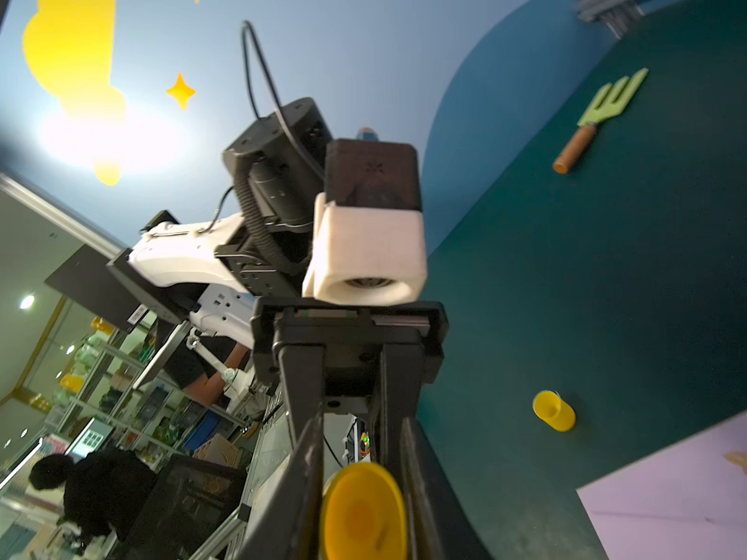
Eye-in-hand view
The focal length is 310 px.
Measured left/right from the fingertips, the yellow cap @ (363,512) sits 0.2 cm left.
